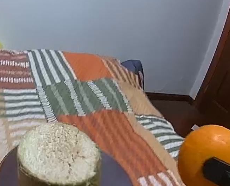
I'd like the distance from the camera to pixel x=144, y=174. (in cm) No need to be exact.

Approximately 34 centimeters.

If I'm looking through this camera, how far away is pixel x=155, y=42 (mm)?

That's 1748 millimeters.

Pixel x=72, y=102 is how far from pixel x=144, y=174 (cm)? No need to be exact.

Estimated: 22 centimeters.

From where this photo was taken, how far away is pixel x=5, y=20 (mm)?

Depth: 1107 millimeters.

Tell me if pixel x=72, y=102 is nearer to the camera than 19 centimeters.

nope

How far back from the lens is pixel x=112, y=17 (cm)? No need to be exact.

It's roughly 145 centimeters from the lens.

